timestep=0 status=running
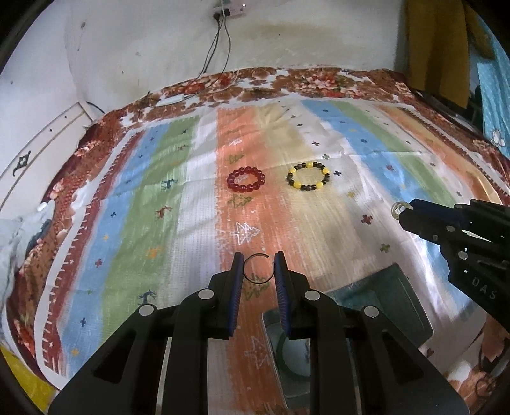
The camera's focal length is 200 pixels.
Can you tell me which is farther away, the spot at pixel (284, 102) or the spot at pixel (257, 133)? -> The spot at pixel (284, 102)
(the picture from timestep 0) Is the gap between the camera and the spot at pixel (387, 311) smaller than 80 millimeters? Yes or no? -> No
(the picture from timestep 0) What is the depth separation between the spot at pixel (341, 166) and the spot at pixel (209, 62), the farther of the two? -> Approximately 420 millimeters
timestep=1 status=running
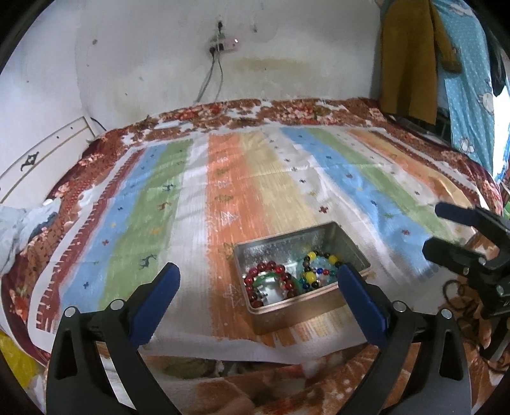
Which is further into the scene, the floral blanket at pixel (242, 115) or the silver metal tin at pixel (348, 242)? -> The floral blanket
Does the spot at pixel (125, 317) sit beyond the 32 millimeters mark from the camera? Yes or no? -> Yes
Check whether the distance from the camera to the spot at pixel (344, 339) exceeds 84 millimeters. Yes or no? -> Yes
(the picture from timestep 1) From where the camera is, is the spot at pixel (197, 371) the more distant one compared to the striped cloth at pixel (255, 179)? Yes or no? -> No
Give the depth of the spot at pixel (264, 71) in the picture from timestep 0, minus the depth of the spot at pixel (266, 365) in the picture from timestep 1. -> 672 millimeters
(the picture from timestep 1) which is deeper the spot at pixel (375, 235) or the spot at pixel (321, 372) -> The spot at pixel (375, 235)
